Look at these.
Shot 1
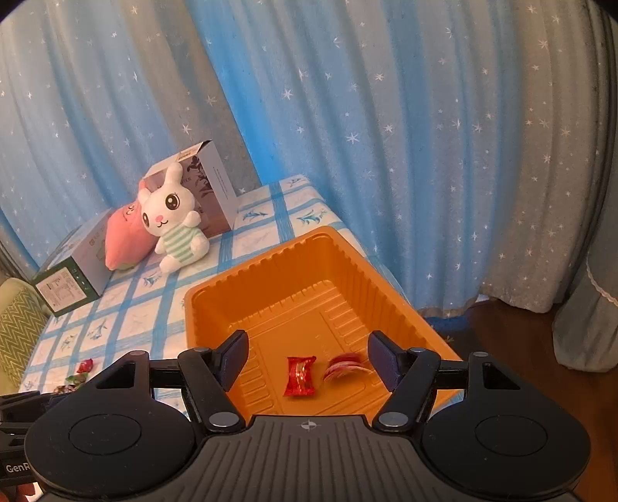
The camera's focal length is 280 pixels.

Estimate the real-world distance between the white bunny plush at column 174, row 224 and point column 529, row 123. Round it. 39 in
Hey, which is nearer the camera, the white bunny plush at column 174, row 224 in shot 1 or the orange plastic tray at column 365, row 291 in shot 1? The orange plastic tray
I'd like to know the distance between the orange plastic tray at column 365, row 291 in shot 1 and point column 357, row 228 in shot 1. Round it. 22 in
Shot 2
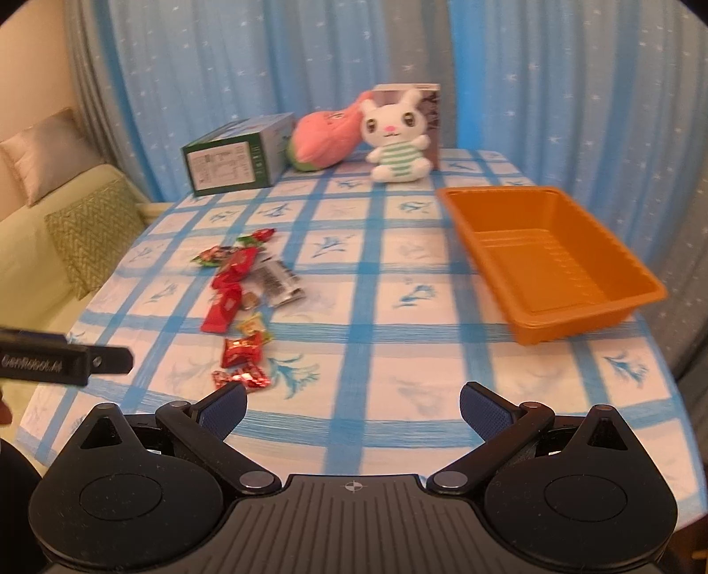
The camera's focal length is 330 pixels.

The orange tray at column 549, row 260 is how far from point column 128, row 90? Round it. 63 in
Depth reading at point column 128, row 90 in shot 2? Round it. 37 in
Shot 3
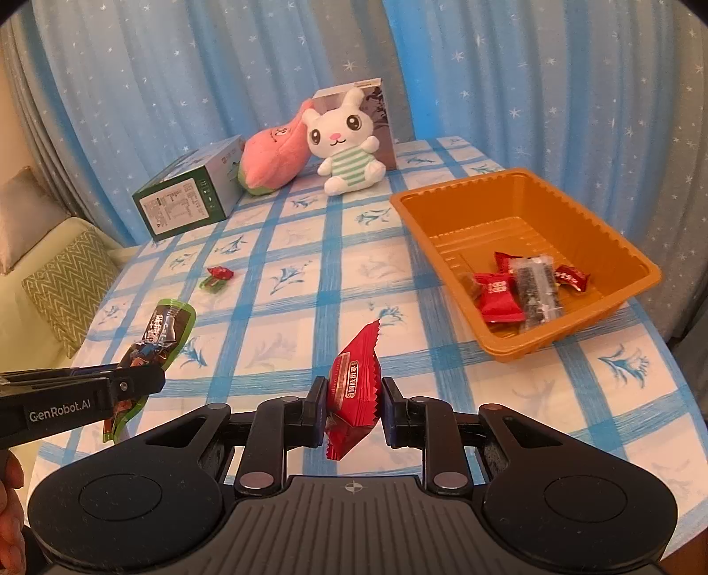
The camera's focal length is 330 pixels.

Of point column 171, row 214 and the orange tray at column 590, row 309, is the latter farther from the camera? No
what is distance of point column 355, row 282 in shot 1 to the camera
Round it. 13 in
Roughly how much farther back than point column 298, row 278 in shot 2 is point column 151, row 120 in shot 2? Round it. 24 in
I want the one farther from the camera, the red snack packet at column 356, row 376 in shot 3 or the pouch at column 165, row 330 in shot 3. The pouch
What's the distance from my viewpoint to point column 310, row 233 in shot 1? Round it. 15 in
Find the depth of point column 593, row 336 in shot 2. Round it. 12 in
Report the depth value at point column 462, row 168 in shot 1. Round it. 28 in
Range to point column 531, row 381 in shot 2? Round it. 11 in
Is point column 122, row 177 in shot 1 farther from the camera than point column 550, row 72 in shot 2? Yes
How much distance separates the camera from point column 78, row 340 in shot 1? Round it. 18 in
